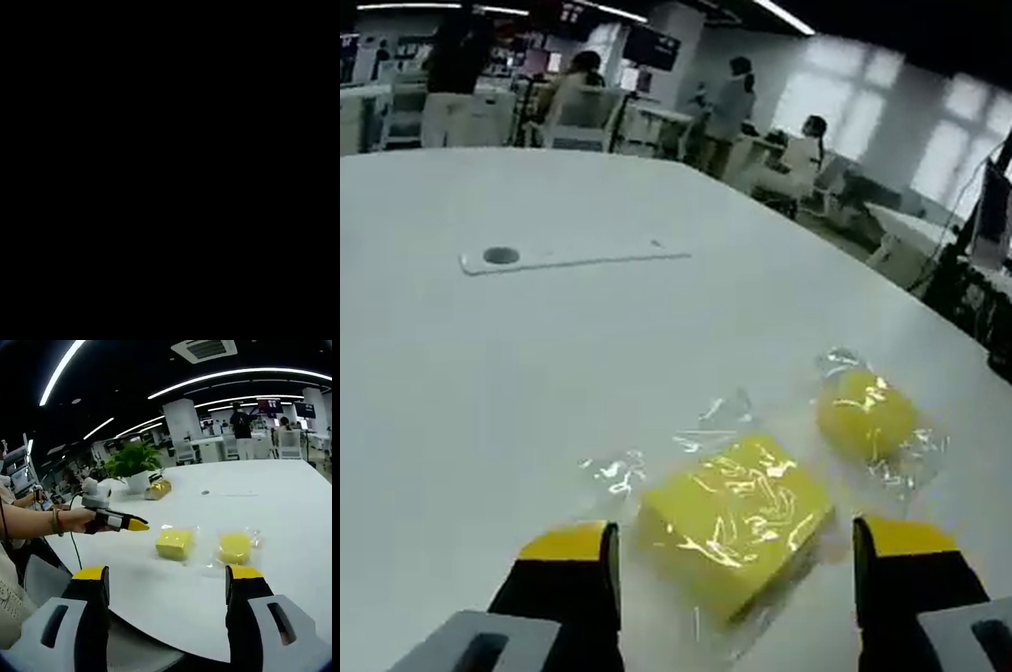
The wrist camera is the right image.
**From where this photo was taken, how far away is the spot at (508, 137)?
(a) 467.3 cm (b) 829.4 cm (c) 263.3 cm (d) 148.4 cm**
c

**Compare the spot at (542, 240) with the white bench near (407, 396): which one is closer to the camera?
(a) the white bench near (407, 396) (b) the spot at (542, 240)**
a

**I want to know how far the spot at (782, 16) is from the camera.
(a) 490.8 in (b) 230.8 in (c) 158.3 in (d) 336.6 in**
c

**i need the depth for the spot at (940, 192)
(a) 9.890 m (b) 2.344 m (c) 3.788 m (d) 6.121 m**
c

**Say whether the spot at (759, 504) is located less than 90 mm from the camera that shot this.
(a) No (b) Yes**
a

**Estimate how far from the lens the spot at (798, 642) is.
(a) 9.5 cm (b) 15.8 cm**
b

